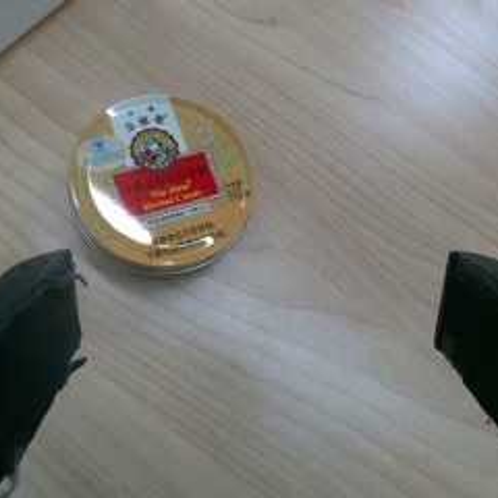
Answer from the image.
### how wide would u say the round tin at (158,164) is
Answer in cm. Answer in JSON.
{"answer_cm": 6.6}

